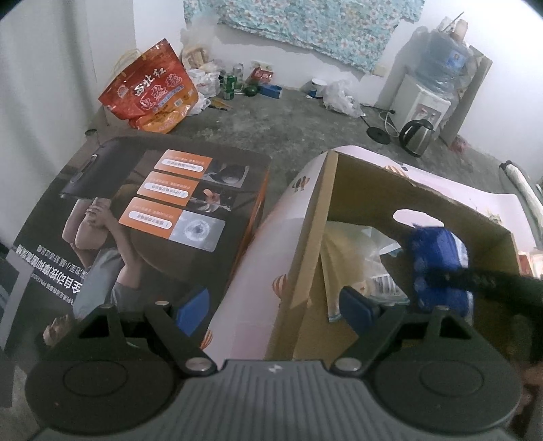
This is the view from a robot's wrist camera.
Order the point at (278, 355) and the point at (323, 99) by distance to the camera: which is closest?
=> The point at (278, 355), I think.
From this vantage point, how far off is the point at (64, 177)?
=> Its depth is about 38.2 cm.
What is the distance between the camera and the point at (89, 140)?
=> That's 44.6 cm.
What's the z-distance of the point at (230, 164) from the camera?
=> I'd say 45.0 cm.
